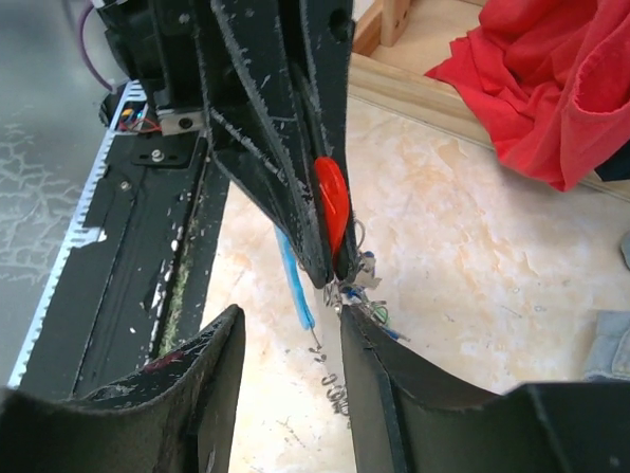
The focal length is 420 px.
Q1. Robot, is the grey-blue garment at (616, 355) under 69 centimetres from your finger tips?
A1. Yes

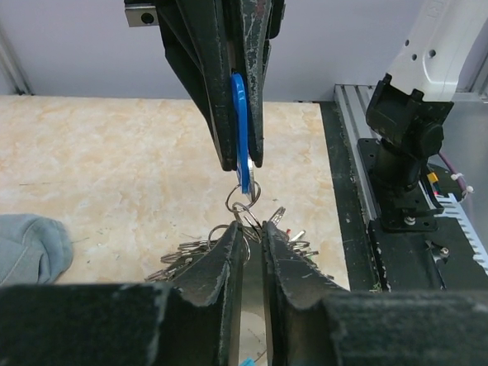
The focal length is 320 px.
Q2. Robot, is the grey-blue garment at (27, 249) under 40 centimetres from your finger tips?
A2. Yes

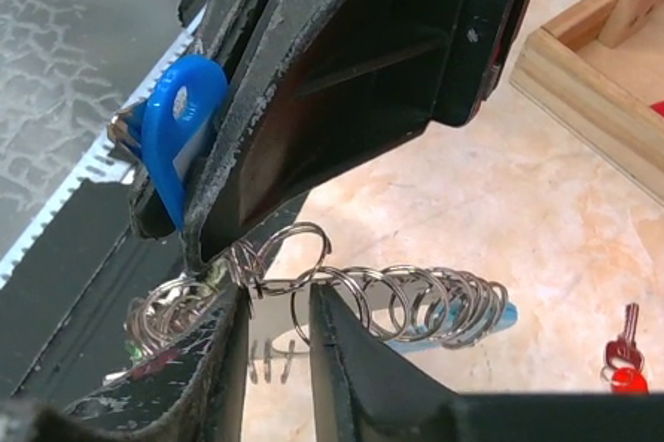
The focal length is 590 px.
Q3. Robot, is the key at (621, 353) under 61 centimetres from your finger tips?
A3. Yes

